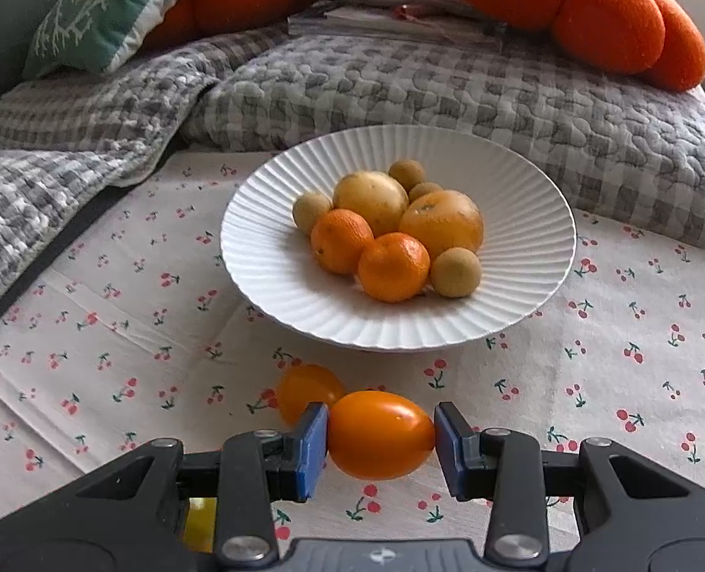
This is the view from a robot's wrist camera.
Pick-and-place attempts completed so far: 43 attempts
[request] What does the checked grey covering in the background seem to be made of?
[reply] It seems to be made of quilted fabric.
[request] What's the length of the vector from the white ribbed plate at (x=285, y=282) to the orange tomato at (x=307, y=389) (inches)? Roughly is fine.
[reply] 3 inches
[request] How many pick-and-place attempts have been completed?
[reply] 43 attempts
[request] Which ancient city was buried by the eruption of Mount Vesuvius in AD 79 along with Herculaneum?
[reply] Pompeii
[request] Nearer to camera: the white ribbed plate at (x=285, y=282), or the grey quilted blanket at (x=447, y=96)?
[reply] the white ribbed plate
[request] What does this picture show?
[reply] A gripper holds a small orange tomato-like fruit over a cherry-patterned cloth, in front of a white ribbed plate of round produce.
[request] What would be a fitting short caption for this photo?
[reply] Gripper holding a small orange fruit
